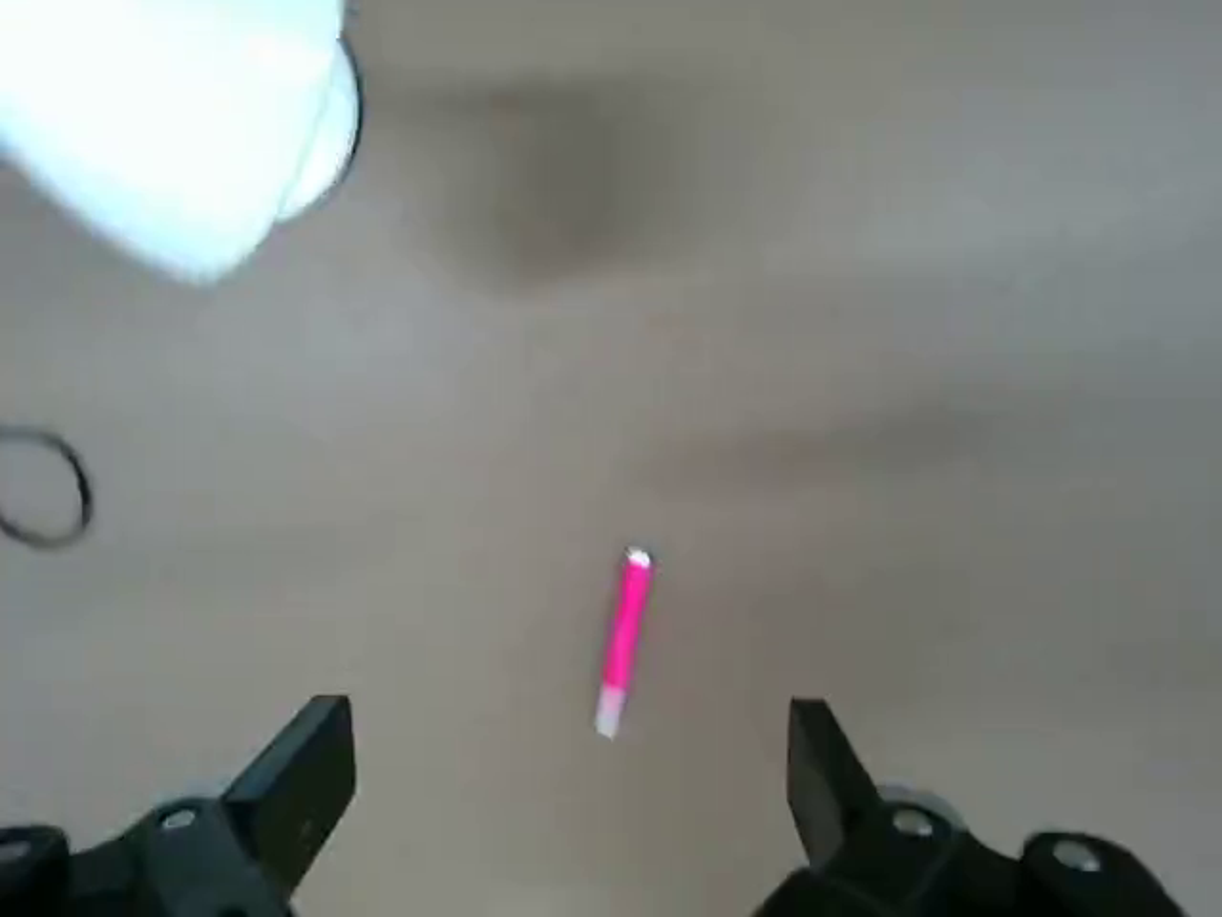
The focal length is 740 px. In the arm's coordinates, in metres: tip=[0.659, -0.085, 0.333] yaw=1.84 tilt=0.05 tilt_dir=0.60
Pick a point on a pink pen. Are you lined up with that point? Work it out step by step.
Pink pen: at (623, 639)
Spot straight below the gripper: (601, 457)
Offset right in the image: about 0.014 m
Offset up in the image: about -0.123 m
Image right, in the arm's axes = (cos(yaw), sin(yaw)) = (cos(1.84), sin(1.84)) = (-0.266, 0.964)
Image up, in the arm's axes = (-sin(yaw), cos(yaw)) = (-0.964, -0.266)
Move = offset right * image right + offset up * image up = 0.014 * (-0.266, 0.964) + (-0.123) * (-0.964, -0.266) = (0.115, 0.046) m
New position = tip + move = (0.659, -0.085) + (0.115, 0.046) = (0.774, -0.039) m
Distance to move = sqrt(0.115^2 + 0.046^2) = 0.124 m
Lined up (within 0.02 m)? 0.124 >= 0.02, so no
